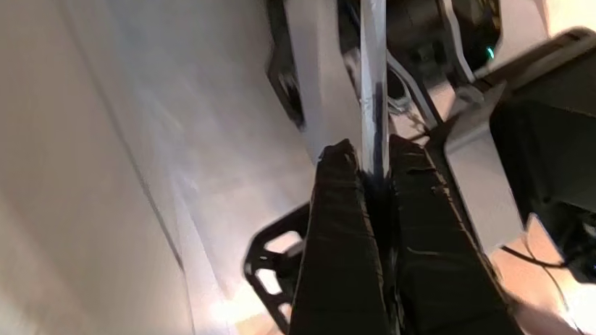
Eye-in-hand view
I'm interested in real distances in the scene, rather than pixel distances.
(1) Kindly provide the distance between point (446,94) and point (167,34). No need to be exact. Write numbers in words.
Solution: sixty centimetres
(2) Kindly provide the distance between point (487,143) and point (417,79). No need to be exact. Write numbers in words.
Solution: forty-nine centimetres
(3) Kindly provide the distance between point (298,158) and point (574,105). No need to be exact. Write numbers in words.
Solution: ninety-six centimetres
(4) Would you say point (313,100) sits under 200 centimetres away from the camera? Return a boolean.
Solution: true
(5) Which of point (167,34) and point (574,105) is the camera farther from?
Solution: point (167,34)
